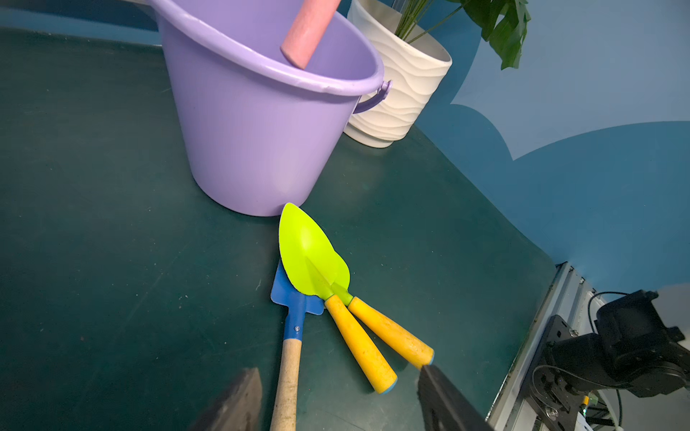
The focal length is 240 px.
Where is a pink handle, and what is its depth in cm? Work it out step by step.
Pixel: (303, 45)
Opposite edges: (294, 21), (322, 36)
Span in pixels = √((322 - 294)² + (36 - 21)²) = 32 px
True span ≈ 2.4 cm
Depth = focal length · true span / span in pixels = 240 · 2.4 / 32 = 18.0 cm
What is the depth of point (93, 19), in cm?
34.7
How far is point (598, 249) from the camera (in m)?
0.49
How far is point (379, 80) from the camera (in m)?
0.21
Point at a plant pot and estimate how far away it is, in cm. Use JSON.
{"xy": [418, 65], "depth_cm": 37.4}
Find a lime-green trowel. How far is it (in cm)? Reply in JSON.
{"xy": [317, 270], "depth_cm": 27.1}
